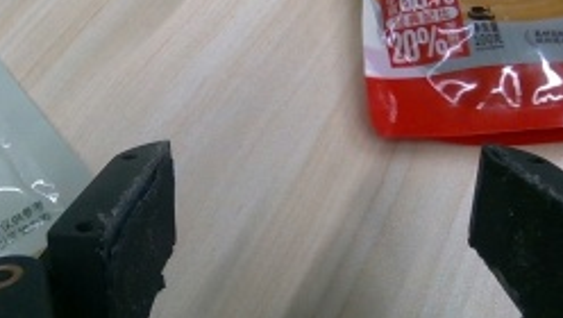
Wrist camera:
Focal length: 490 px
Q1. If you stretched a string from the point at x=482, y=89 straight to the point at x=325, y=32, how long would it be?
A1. about 5.3 cm

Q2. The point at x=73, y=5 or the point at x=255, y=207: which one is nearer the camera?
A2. the point at x=255, y=207

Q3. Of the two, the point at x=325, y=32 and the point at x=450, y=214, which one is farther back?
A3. the point at x=325, y=32

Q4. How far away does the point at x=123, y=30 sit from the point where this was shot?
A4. about 15.6 cm

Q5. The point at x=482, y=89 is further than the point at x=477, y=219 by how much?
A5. about 4.2 cm

